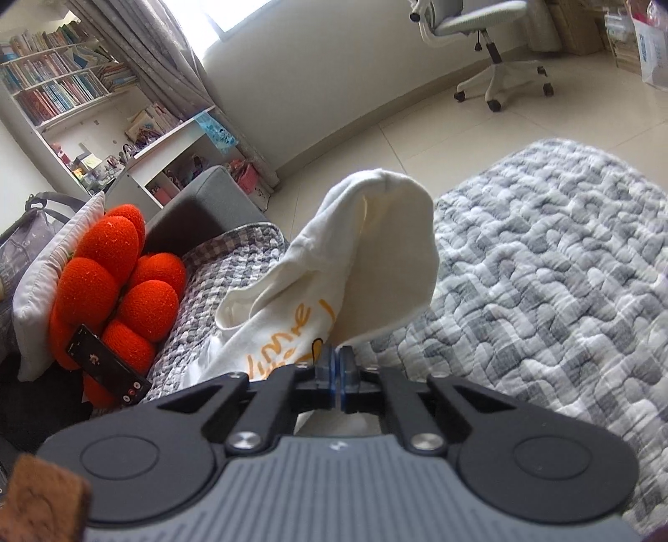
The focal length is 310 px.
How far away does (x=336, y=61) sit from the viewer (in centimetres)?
159.7

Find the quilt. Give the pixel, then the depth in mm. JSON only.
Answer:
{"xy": [542, 271], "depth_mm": 179}

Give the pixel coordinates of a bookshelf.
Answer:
(62, 84)

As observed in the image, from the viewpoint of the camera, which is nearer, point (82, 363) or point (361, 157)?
point (82, 363)

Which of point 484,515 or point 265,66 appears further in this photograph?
point 265,66

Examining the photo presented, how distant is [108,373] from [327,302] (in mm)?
462

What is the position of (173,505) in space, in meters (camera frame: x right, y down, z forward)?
(-0.026, 0.037, 0.035)

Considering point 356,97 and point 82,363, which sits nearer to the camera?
point 82,363

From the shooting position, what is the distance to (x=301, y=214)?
1.541 meters

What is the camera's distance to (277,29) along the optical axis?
1438 millimetres

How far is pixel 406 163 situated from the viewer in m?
1.281

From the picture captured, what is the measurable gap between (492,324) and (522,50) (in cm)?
230.6

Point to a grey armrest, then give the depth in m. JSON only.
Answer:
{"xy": [196, 209], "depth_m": 0.588}

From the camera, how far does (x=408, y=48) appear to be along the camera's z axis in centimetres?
152.6

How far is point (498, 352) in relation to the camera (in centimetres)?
16.6

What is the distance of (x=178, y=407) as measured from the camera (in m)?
0.068

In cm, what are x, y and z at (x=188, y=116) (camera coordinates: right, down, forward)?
(-94.8, -103.6, 165.3)

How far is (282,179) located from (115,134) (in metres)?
1.200

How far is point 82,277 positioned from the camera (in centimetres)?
38.5

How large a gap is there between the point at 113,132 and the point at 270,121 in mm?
1047
